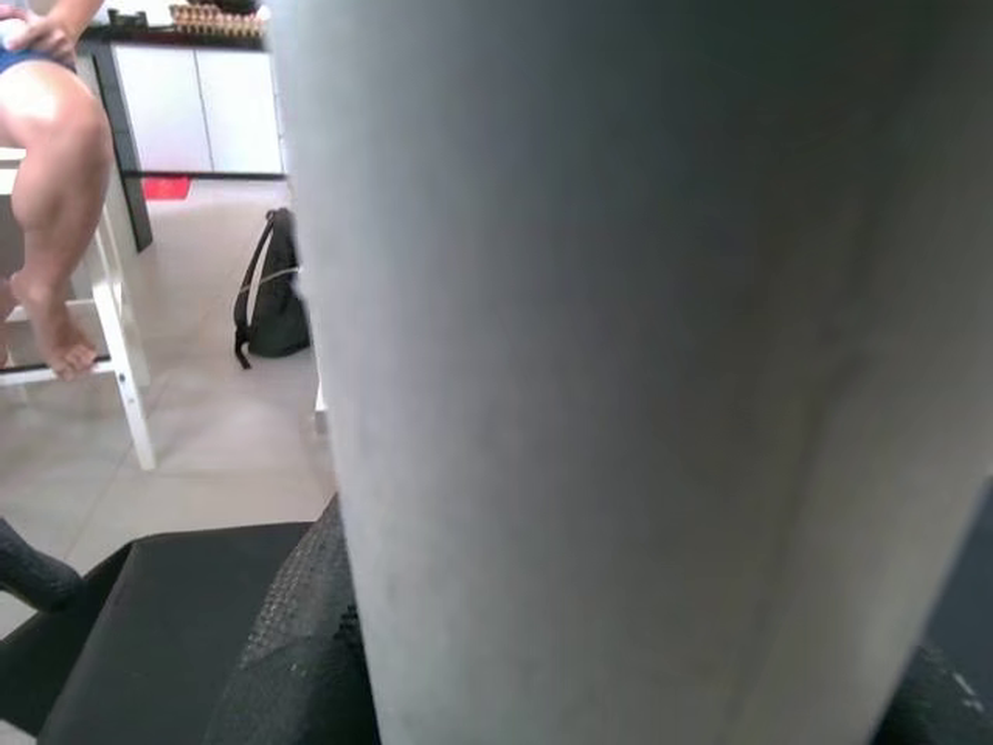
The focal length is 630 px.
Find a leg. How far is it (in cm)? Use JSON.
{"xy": [53, 117], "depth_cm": 90.4}
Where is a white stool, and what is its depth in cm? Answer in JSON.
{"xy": [126, 363], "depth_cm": 120.1}
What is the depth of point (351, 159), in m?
0.051
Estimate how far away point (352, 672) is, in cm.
6.5
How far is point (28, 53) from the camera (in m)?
0.929
